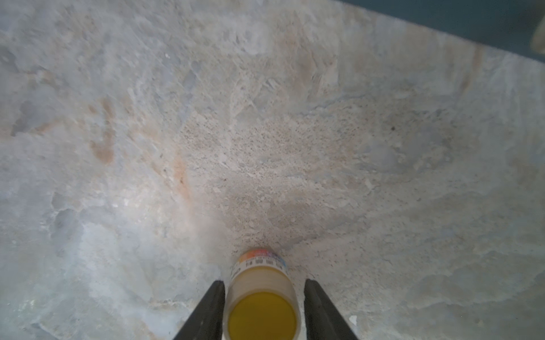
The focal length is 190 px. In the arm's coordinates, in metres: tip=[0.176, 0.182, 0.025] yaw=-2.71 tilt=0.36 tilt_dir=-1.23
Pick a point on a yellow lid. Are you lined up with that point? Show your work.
Yellow lid: at (262, 297)
Going straight down, the gripper lands at: (265, 287)
Offset right in the picture ~ -0.002 m
Offset up in the picture ~ 0.007 m (measured parallel to the ground, though from here the point appears below the landing spot)
Picture right, in the arm's axes = (cos(yaw), sin(yaw)) = (cos(-2.71), sin(-2.71)) = (-0.908, -0.418)
Picture up, in the arm's axes = (-sin(yaw), cos(yaw)) = (0.418, -0.908)
Move = offset right * picture right + offset up * picture up = -0.002 * (-0.908, -0.418) + 0.007 * (0.418, -0.908) = (0.005, -0.006) m
New position = tip + move = (0.176, 0.182) + (0.005, -0.006) = (0.181, 0.176) m
Length of the move = sqrt(0.005**2 + (-0.006)**2) = 0.008 m
Lined up (within 0.02 m)? 0.008 < 0.02, so yes
